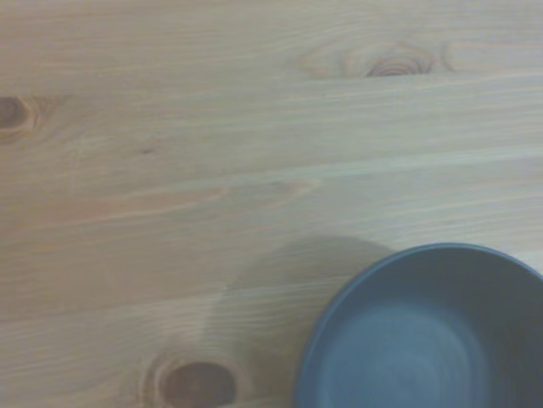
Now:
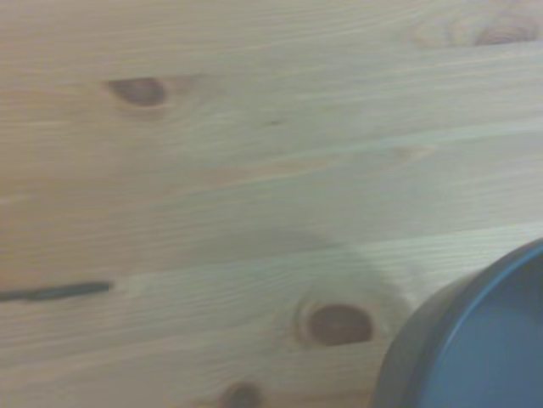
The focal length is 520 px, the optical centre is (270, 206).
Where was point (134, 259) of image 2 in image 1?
out of view
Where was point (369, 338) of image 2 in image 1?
[231, 401]
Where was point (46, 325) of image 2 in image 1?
out of view
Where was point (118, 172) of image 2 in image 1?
out of view
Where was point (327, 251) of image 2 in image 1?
[191, 299]
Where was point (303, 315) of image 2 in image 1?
[159, 374]
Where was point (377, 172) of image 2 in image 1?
[254, 211]
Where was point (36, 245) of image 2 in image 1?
out of view
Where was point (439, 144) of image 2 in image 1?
[323, 182]
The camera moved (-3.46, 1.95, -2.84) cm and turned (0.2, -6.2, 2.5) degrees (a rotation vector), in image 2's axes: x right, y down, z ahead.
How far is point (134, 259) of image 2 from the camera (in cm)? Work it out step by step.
Same point in image 1: out of view, so can't triangulate
Depth by eye ≈ 24.0 cm
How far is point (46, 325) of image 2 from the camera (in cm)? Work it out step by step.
Same point in image 1: out of view, so can't triangulate
Depth by eye ≈ 23.6 cm
